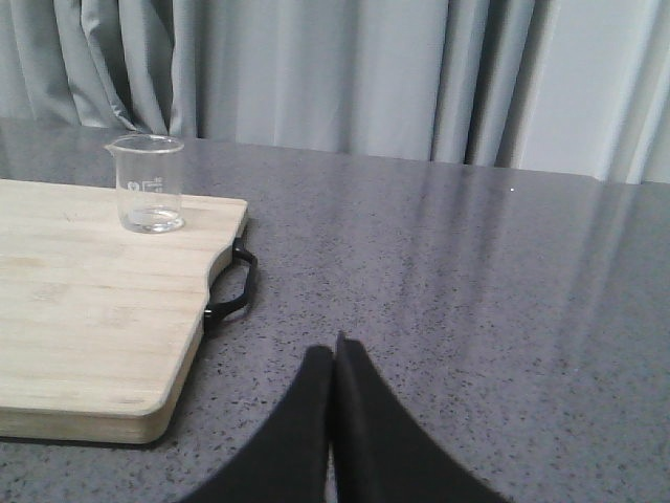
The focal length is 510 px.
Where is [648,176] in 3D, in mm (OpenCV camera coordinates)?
(457, -94, 762)

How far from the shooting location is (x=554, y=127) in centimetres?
73.9

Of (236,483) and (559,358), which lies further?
(559,358)

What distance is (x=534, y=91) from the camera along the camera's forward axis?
72.5 centimetres

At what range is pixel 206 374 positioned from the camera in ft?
0.846

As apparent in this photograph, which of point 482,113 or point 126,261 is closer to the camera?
point 126,261

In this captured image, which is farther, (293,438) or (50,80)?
(50,80)

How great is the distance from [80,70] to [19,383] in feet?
2.054

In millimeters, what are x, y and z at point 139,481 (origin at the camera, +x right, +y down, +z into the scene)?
(-75, 91, 195)

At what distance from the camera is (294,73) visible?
2.349 ft

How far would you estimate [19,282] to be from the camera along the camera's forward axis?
0.289 m

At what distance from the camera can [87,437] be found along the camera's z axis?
0.208 meters

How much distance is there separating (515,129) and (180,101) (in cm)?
49.4

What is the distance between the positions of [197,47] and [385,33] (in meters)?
0.261

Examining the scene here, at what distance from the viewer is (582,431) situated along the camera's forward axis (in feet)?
0.813

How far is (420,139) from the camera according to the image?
2.463 feet

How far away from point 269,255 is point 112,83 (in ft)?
1.540

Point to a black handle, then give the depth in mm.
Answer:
(233, 288), 342 mm
